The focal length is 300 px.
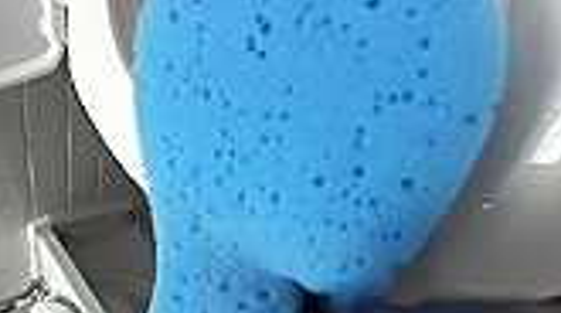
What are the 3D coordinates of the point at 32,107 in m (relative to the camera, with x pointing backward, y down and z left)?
(-0.608, -0.105, 0.526)

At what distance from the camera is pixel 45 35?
32.3 cm

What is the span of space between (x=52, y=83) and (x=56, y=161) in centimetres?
20.7

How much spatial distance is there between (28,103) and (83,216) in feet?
1.196

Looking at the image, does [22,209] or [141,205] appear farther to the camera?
[141,205]

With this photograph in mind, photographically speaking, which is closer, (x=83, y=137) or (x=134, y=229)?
(x=83, y=137)

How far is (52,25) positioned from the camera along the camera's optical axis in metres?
0.310

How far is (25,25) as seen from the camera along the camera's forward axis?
0.312m

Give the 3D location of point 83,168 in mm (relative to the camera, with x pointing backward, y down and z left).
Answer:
(-778, 32, 531)

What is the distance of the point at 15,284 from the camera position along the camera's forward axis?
31.71 inches

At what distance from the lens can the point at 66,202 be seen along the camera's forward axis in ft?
2.609

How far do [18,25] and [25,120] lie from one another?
16.03 inches

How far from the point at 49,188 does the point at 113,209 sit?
20.2 cm

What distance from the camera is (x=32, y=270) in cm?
82.0

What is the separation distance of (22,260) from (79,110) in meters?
0.472

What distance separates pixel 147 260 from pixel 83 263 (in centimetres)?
17.8

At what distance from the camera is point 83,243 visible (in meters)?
0.869

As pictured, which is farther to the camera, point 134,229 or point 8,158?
point 134,229

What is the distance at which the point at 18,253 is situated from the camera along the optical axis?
769 millimetres

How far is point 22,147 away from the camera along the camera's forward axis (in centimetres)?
63.6

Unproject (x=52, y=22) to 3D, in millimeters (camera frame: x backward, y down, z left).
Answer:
(-309, -144, 244)
